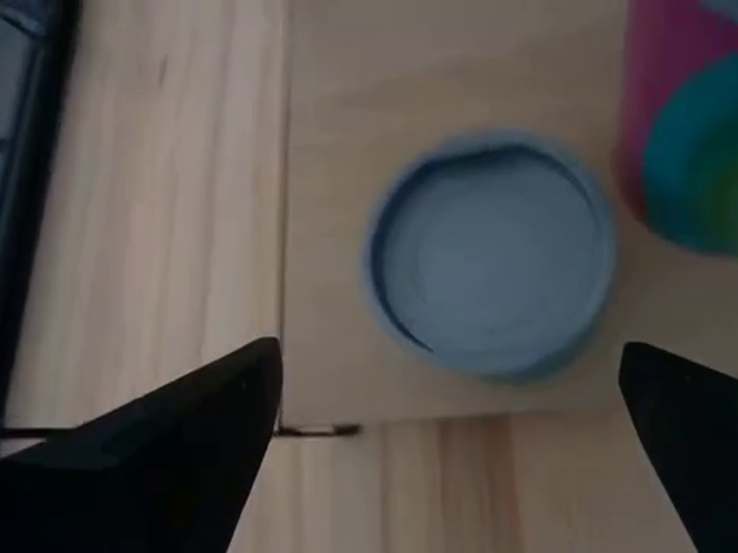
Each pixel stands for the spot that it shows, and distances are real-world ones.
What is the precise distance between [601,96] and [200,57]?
0.760 feet

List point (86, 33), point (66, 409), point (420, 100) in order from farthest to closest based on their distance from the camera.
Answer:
point (86, 33)
point (66, 409)
point (420, 100)

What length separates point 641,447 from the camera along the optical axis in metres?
0.15

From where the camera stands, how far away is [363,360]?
154 millimetres

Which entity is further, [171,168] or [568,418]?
[171,168]

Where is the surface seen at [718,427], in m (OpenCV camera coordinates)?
(0.057, 0.025, 0.075)

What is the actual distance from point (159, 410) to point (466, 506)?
0.424 ft

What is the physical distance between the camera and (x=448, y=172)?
12.4cm

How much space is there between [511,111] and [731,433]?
0.12m

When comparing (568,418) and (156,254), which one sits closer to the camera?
(568,418)

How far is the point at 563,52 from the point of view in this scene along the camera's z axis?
0.15 m

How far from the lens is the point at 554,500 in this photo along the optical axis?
0.513 ft

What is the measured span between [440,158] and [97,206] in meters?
0.24

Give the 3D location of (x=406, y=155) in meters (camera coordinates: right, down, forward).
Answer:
(0.013, -0.041, 0.167)

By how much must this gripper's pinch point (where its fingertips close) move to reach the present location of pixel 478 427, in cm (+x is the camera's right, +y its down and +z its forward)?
(1.8, 3.4, 6.5)

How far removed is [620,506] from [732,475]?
0.292 feet

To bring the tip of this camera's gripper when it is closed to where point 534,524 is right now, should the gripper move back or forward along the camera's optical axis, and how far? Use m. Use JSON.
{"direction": "forward", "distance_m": 0.049}

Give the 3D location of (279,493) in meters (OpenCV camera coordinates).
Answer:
(-0.035, 0.085, 0.197)

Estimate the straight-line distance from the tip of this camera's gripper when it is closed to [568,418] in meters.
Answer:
0.08

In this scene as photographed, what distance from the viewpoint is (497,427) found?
0.17 metres

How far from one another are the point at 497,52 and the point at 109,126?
242 millimetres

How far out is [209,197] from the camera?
258mm

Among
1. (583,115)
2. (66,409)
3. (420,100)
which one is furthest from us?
(66,409)

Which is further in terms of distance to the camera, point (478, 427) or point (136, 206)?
point (136, 206)

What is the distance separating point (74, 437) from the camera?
0.214 ft

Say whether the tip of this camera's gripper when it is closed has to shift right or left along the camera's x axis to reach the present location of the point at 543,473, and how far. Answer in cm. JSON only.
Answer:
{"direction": "right", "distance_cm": 3.7}

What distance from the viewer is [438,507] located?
17.1 cm
